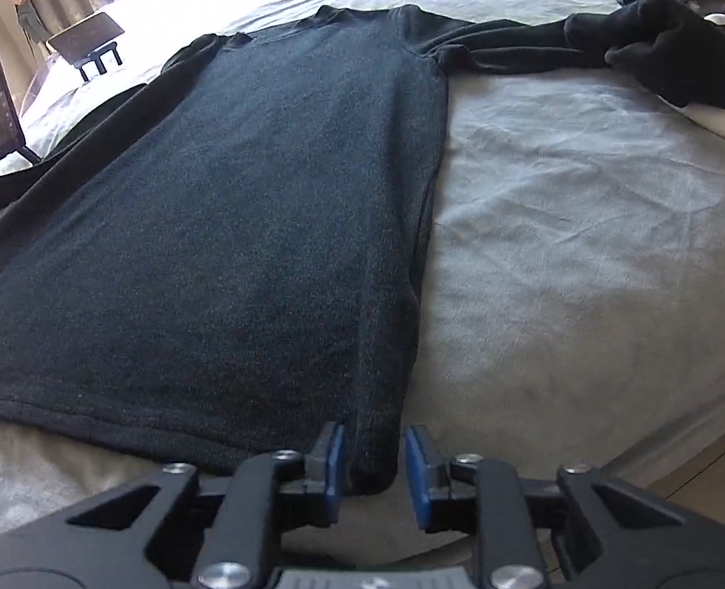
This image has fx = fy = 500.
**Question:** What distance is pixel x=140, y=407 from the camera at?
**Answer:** about 0.223m

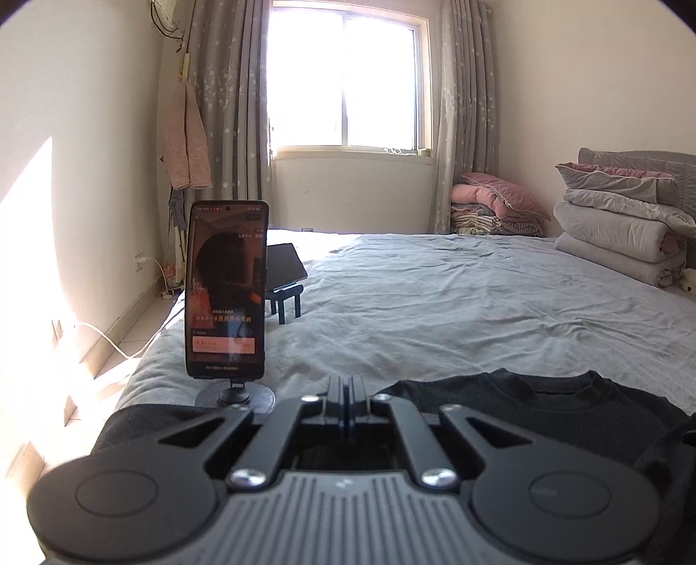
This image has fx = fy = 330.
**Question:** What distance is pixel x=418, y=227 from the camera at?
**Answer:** about 2.451m

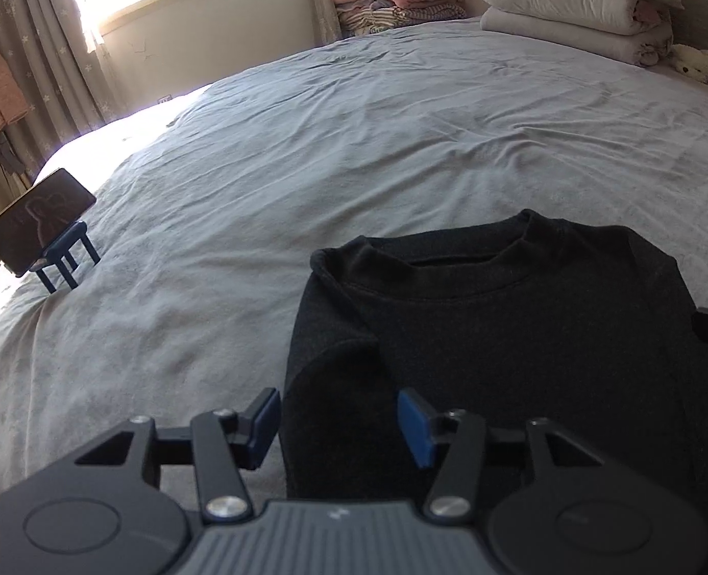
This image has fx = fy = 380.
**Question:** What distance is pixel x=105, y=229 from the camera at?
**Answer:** about 0.421m

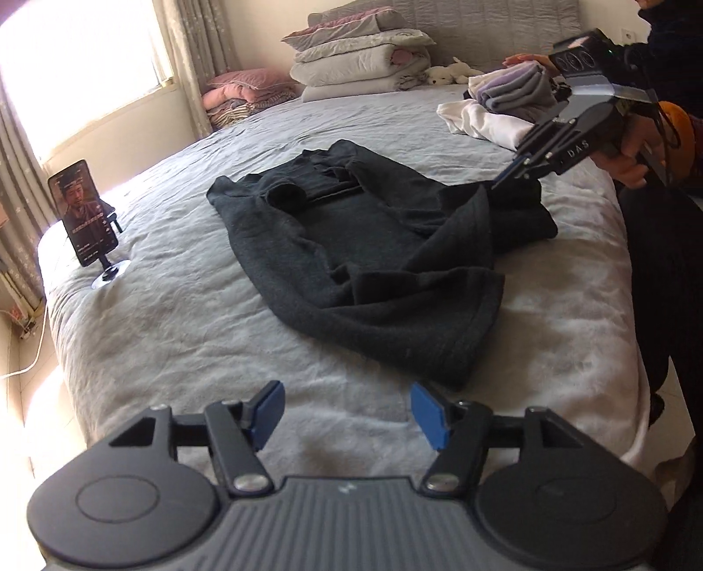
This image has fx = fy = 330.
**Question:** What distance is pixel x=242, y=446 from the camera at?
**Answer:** about 0.074m

